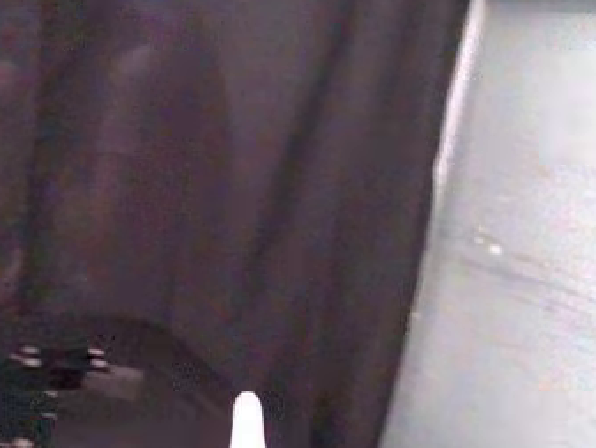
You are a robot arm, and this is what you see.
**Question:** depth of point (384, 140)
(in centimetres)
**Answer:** about 89.3 centimetres

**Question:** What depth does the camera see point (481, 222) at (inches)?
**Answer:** about 34.6 inches

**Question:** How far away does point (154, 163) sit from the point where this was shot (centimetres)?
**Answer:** about 84.0 centimetres

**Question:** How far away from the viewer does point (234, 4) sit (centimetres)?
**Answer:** about 81.9 centimetres

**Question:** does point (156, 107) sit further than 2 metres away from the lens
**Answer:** no

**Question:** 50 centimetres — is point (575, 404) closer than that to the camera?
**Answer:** no

